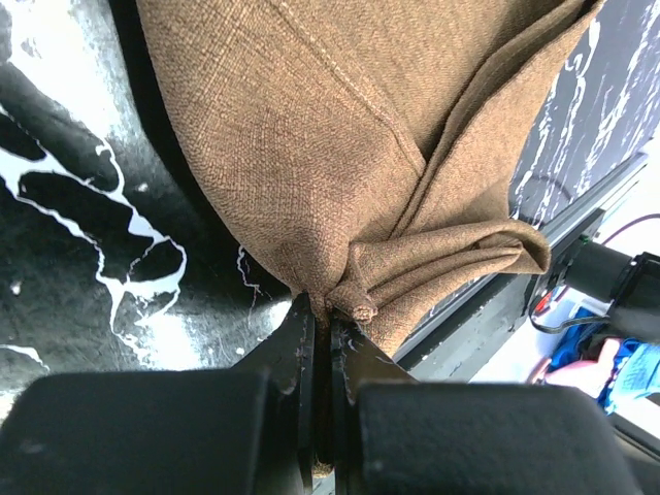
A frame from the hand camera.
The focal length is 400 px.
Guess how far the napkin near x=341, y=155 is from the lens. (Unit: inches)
~5.7 inches
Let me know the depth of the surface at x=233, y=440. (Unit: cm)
~3.1 centimeters
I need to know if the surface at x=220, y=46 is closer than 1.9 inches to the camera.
no
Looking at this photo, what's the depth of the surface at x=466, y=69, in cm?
~18.4 centimeters
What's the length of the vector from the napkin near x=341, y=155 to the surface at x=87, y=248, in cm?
~8.6 centimeters
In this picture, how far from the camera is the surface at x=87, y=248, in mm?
~107 millimeters
